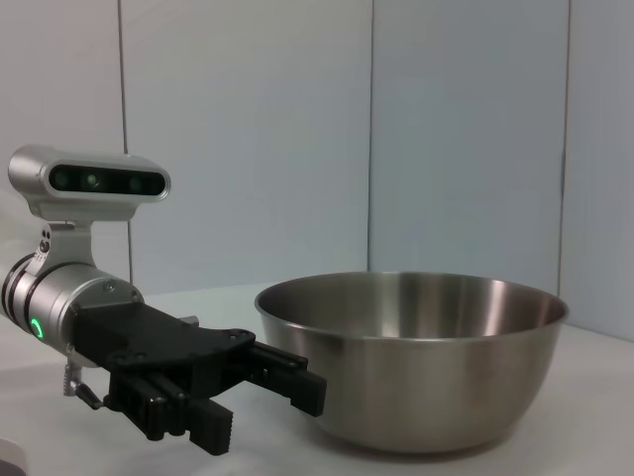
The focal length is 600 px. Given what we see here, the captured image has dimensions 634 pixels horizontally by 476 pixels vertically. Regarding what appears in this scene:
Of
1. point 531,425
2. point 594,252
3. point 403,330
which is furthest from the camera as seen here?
point 594,252

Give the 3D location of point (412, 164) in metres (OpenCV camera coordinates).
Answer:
(0.136, -0.116, 0.921)

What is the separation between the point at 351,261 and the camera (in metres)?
1.007

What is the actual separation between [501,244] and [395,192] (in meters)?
0.226

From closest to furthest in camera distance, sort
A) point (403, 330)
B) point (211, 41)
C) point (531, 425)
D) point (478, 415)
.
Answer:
point (478, 415) → point (531, 425) → point (403, 330) → point (211, 41)

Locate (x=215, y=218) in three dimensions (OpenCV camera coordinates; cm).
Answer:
(-16.0, -3.1, 88.8)

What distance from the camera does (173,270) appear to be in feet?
2.869

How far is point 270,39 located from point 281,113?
0.349ft

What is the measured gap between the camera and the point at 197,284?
892mm

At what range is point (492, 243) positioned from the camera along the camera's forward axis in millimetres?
797

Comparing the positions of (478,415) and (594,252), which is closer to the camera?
(478,415)

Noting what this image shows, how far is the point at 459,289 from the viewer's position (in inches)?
20.03

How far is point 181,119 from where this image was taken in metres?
0.842

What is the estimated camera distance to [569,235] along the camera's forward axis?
0.696 metres

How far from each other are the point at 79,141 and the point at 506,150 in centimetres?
55.2

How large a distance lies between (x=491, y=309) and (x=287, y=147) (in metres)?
0.515

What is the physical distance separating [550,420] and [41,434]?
367 millimetres

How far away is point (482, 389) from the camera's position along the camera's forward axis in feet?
1.176

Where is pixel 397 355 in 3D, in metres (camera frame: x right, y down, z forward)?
(0.043, 0.067, 0.347)

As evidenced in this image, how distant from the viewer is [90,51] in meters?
0.779

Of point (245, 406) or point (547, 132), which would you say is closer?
point (245, 406)

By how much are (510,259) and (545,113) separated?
18.6 centimetres

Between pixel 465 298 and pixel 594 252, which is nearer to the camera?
pixel 465 298
